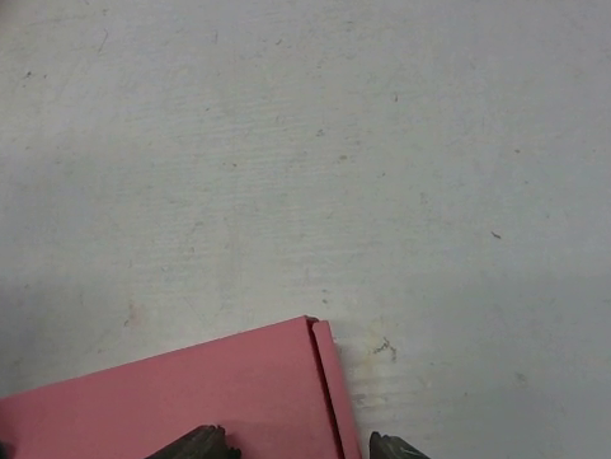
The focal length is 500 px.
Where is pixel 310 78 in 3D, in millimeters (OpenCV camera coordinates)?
(2, -68, 227)

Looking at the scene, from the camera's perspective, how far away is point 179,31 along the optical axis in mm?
254

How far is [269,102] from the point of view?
0.225 meters

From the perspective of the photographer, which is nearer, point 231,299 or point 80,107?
point 231,299

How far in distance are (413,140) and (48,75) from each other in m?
0.189

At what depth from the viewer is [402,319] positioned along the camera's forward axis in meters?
0.173

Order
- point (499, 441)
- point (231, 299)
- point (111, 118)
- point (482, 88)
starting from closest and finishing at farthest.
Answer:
point (499, 441) < point (231, 299) < point (482, 88) < point (111, 118)

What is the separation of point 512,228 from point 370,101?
8.0 cm

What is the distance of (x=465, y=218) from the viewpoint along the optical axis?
0.186 m

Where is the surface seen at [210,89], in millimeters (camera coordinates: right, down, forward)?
(-44, -65, 234)

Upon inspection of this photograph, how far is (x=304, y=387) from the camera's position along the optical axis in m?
0.150

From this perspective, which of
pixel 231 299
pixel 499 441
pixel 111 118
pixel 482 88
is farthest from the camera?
pixel 111 118

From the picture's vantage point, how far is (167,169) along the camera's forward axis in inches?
8.58

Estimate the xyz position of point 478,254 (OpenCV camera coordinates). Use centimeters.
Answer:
(6.2, 0.9, 17.9)

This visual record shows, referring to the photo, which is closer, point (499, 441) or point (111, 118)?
point (499, 441)

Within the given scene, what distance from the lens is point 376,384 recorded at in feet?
0.543

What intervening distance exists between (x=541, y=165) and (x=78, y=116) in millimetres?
208

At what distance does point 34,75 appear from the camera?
0.849 feet

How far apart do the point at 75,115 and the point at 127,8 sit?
7.1cm

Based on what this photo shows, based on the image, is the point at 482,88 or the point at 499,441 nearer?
the point at 499,441

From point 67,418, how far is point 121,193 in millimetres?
96

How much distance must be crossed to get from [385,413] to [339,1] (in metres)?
0.190

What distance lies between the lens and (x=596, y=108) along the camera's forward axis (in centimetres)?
19.7
